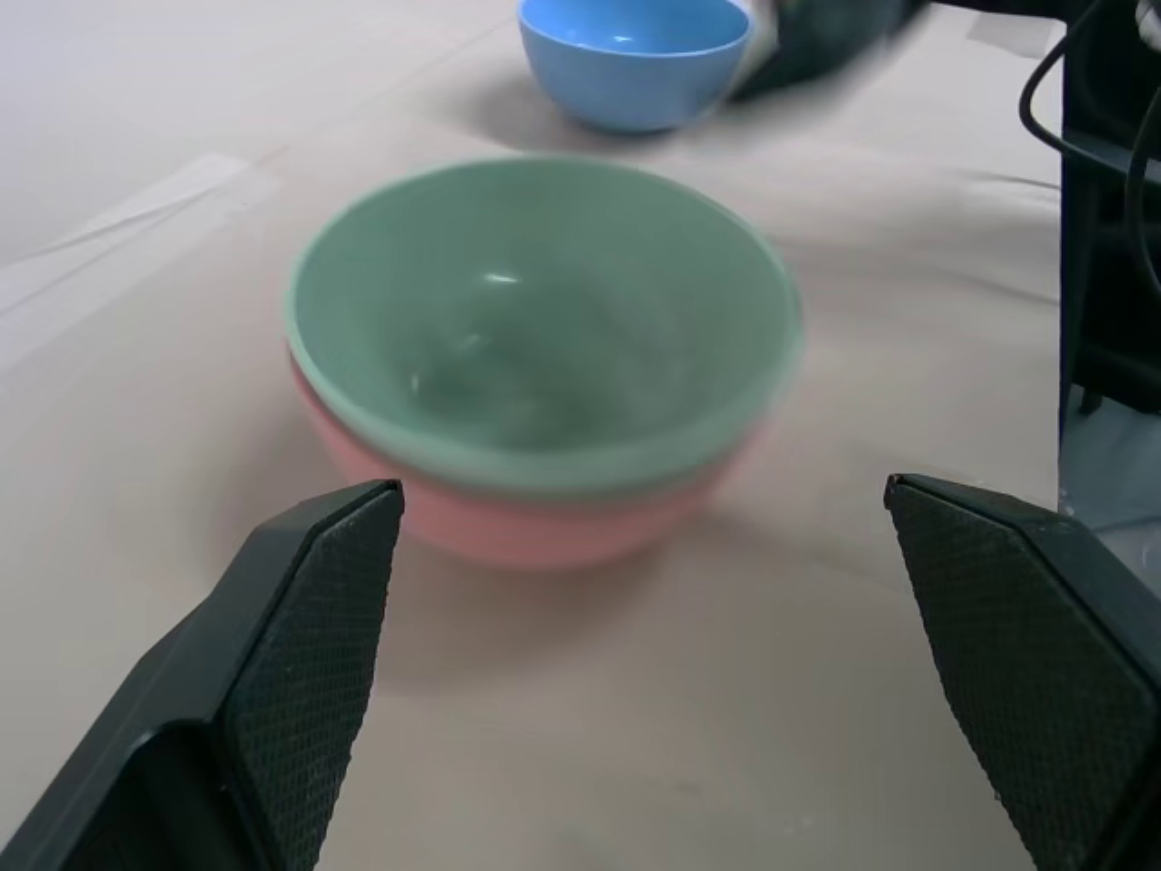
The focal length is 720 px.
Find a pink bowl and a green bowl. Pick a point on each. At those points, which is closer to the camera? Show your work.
Pink bowl: pixel (485, 527), depth ≈ 16.7 cm
Green bowl: pixel (557, 327), depth ≈ 25.2 cm
Depths: 16.7 < 25.2
Closer: pink bowl
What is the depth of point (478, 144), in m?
0.396
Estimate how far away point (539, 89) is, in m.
0.446
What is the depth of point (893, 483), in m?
0.100
